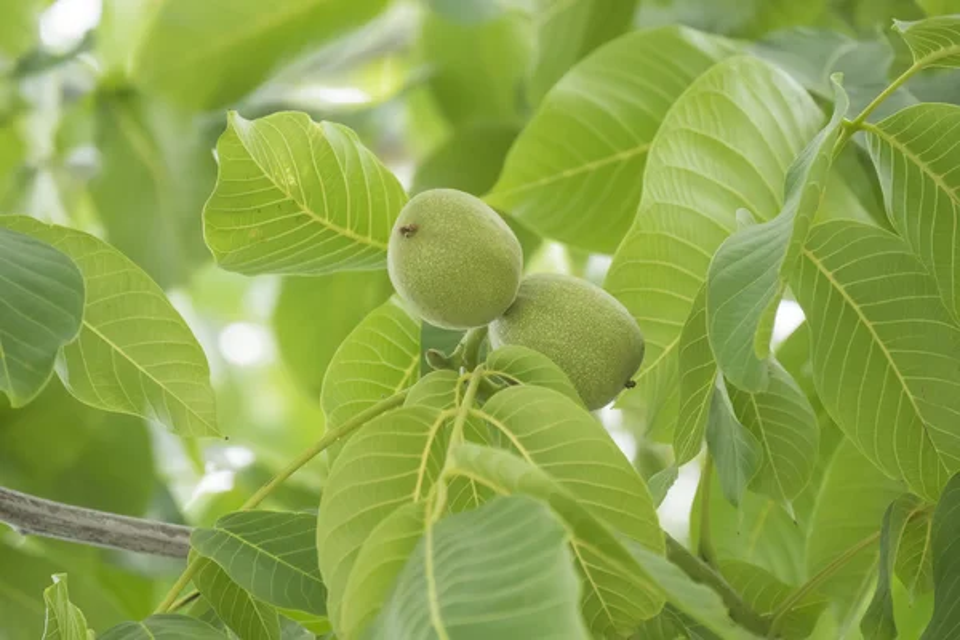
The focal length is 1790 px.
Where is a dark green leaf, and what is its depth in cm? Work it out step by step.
Position in the image: (268, 556)
Opposite edges: (200, 528), (325, 589)
Span in pixels = √((325 − 200)² + (589 − 528)²) = 139 px
Physical span ≈ 4.0 cm
Distance = focal length × physical span / span in pixels = 1790 × 4.0 / 139 = 51.5 cm
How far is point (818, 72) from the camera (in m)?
0.720
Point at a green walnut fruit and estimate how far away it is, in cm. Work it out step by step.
Position in the image: (575, 333)
Opposite edges: (517, 296), (636, 372)
Span in pixels = √((636 − 517)² + (372 − 296)²) = 141 px
Physical span ≈ 4.4 cm
Distance = focal length × physical span / span in pixels = 1790 × 4.4 / 141 = 55.9 cm
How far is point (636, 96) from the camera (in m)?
0.710
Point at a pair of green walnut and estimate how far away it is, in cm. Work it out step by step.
Position in the image: (500, 295)
Opposite edges: (397, 221), (634, 372)
Span in pixels = √((634 − 397)² + (372 − 221)²) = 281 px
Physical span ≈ 8.7 cm
Distance = focal length × physical span / span in pixels = 1790 × 8.7 / 281 = 55.4 cm
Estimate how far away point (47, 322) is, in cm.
48.9
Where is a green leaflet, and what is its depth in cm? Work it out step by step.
Position in the image: (704, 197)
Opposite edges: (637, 389), (765, 66)
Span in pixels = √((765 − 637)² + (389 − 66)²) = 347 px
Physical span ≈ 11.4 cm
Distance = focal length × physical span / span in pixels = 1790 × 11.4 / 347 = 58.8 cm
